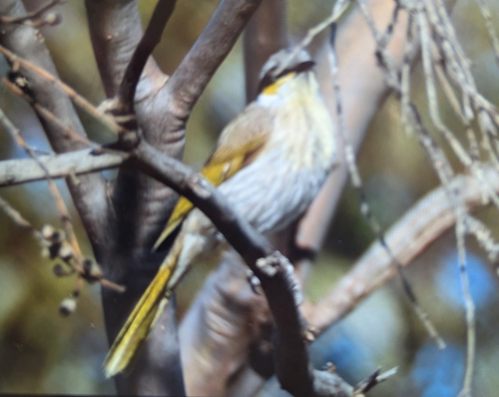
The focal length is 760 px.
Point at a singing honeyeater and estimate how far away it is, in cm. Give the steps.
Position in the image: (249, 181)
Opposite edges: (107, 376), (314, 64)
Size in pixels = sqrt((314 - 107)^2 + (376 - 64)^2) = 374 px
Physical size: about 18.5 cm
Depth = focal length * physical size / size in pixels = 760 * 18.5 / 374 = 37.6 cm
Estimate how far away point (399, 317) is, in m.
0.37
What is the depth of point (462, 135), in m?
0.37
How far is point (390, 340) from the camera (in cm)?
37.5
